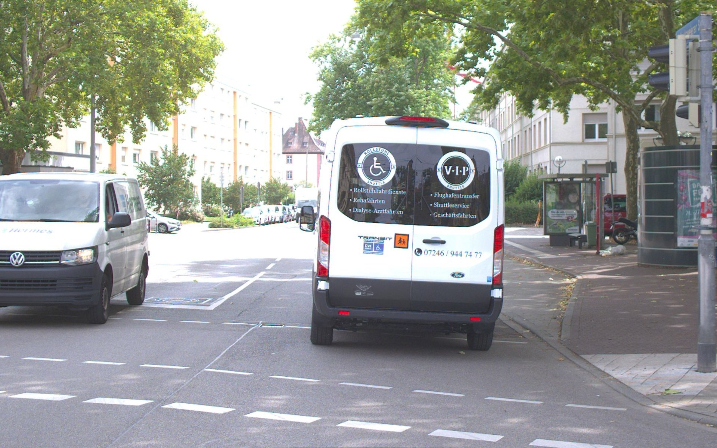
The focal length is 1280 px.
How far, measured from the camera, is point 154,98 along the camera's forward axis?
56.2m

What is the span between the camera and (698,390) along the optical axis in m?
11.2

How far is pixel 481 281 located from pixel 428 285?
52cm

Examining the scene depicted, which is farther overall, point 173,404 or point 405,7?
point 405,7

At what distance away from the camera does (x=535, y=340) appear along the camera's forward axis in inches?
622

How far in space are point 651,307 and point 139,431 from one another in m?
11.5

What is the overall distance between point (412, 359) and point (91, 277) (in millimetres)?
4744

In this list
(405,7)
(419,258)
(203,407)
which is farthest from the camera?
(405,7)

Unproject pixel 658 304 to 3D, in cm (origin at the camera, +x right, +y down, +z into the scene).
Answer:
(455, 127, 1927)

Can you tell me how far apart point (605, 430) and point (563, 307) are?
38.3 ft

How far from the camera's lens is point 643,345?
14.6 meters

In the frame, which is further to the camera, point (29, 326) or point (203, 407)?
point (29, 326)

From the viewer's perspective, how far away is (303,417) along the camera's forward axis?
369 inches

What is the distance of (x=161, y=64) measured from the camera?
5072 centimetres

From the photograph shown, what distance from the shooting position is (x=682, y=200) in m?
28.6

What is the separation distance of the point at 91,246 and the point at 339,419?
7563 mm

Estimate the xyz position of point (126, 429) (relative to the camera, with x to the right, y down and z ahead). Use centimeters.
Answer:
(-154, 140, 860)

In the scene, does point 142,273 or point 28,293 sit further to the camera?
point 142,273

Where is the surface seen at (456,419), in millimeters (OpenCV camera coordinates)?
(745, 1465, 9440)

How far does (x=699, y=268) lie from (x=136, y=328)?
16.3 m

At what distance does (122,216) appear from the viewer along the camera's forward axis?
57.1ft

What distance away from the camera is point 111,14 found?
168 ft

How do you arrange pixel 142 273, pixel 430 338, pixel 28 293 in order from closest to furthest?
pixel 430 338
pixel 28 293
pixel 142 273
